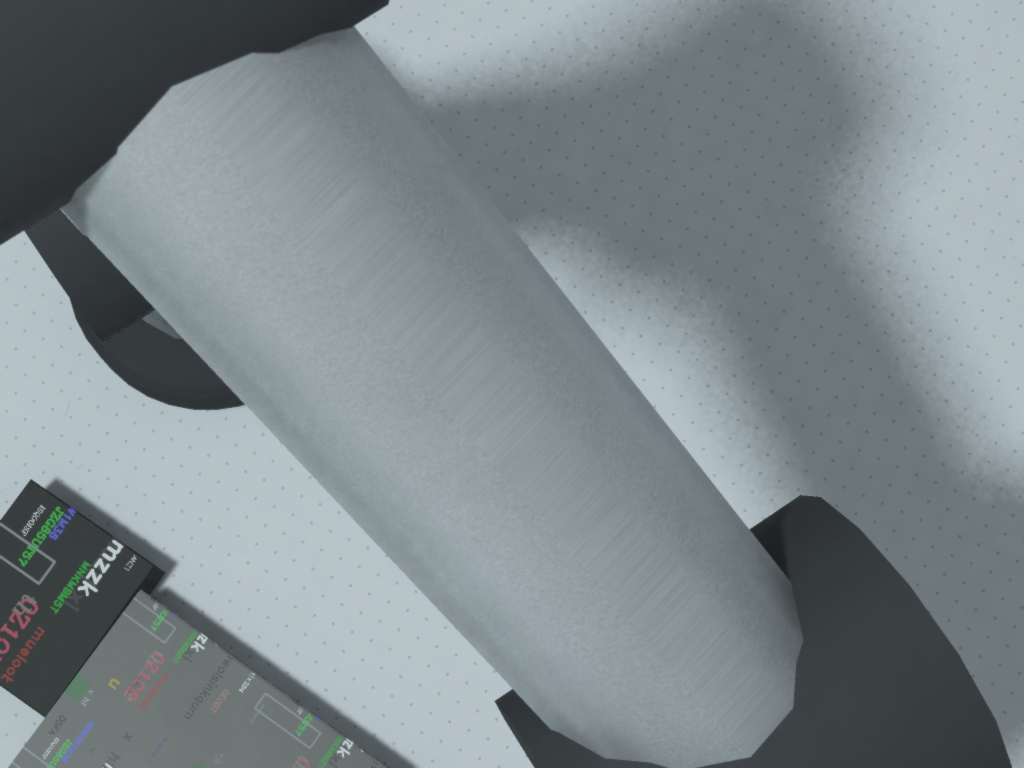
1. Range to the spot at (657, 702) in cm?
49.2 cm
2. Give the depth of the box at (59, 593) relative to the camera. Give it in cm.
90.5 cm
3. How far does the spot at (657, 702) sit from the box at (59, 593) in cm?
47.6 cm
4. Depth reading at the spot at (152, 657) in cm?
89.6 cm
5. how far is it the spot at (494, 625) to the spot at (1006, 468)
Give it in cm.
52.2 cm
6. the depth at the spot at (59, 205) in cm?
41.2 cm
